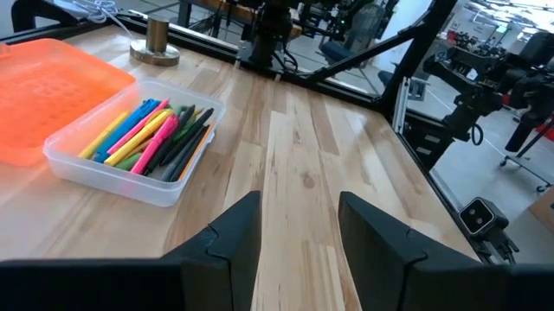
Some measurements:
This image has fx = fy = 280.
### How big is the gap between the gripper tips and the pink pen located at (135, 130)? Roughly is fine.
Measured from the fingertips, the pink pen located at (135, 130) is 302 mm away.

### How big is the gap between the gripper tips and the black pen located at (196, 126)? Roughly is fine.
Measured from the fingertips, the black pen located at (196, 126) is 315 mm away.

